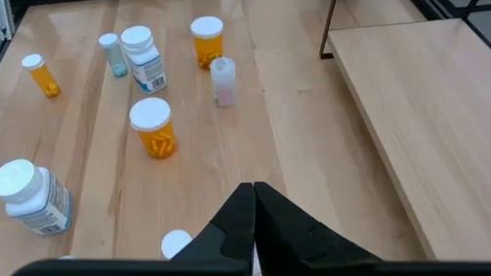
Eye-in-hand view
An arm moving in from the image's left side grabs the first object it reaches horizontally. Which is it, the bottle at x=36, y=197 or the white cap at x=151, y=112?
The bottle.
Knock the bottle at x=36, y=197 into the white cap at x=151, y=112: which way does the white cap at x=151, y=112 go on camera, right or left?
Right.
